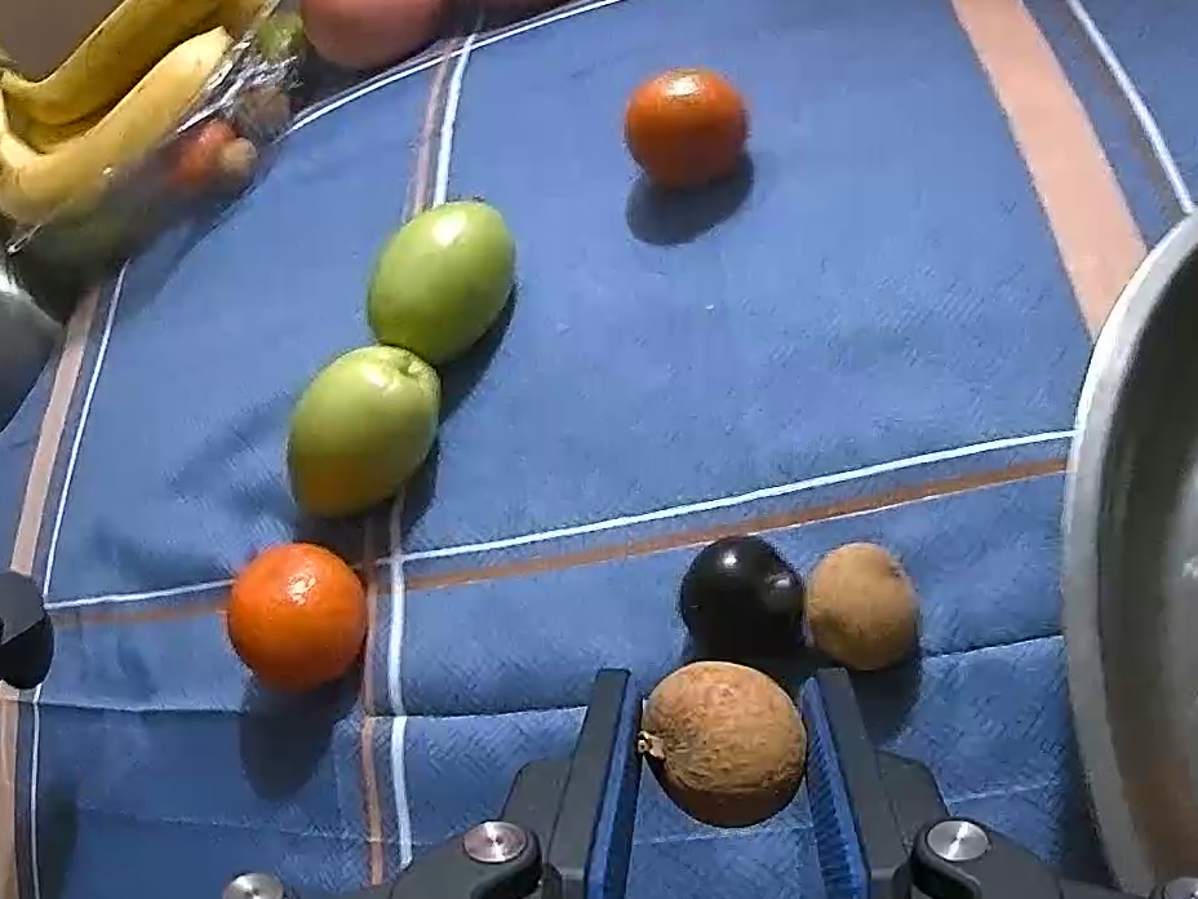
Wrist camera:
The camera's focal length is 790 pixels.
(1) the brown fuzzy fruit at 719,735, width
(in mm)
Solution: Just about 22 millimeters.
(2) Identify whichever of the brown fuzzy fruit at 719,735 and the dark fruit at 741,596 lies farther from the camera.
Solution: The farther one is the dark fruit.
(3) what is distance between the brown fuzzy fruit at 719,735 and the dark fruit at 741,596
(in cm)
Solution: That's roughly 5.3 centimeters.
